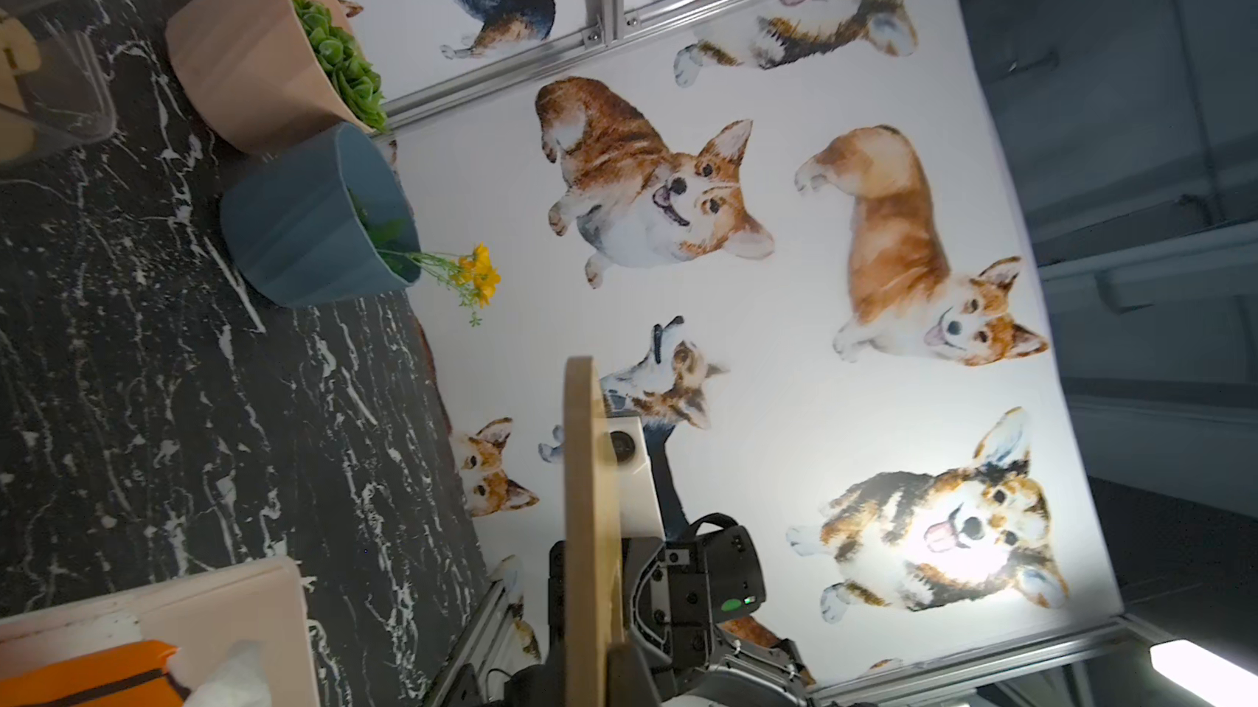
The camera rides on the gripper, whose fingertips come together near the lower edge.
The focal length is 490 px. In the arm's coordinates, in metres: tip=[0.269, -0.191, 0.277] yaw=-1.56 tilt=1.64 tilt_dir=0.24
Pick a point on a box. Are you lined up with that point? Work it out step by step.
Box: pixel (279, 609)
Going straight down, the gripper lands: left of the image
Gap right in the image ≈ 0.034 m
Gap up in the image ≈ 0.138 m
Image right, in the arm's axes = (cos(yaw), sin(yaw)) = (cos(-1.56), sin(-1.56)) = (0.011, -1.000)
Image up, in the arm's axes = (-sin(yaw), cos(yaw)) = (1.000, 0.011)
Move = gap right · image right + gap up · image up = 0.034 · (0.011, -1.000) + 0.138 · (1.000, 0.011) = (0.138, -0.032) m
Goal = tip + move = (0.269, -0.191) + (0.138, -0.032) = (0.407, -0.223) m
Length of the move = √(0.138² + (-0.032)²) = 0.142 m
Lined up (within 0.02 m)? 0.142 ≥ 0.02, so no
